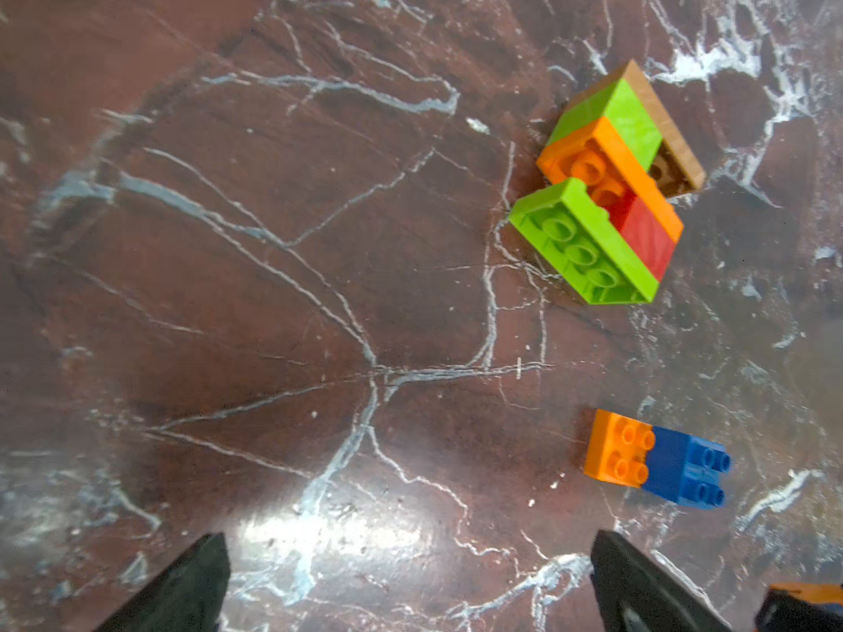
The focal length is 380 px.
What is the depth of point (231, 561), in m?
0.12
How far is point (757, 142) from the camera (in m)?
0.25
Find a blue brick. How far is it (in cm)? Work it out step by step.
Location: (687, 461)
Edges: (679, 503), (695, 437)
Size in pixels = √((695 - 679)² + (503 - 437)²) = 68 px
Actual size ≈ 3.1 cm
Distance from the camera = focal length · actual size / size in pixels = 380 · 3.1 / 68 = 17.3 cm
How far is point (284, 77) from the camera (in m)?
0.12
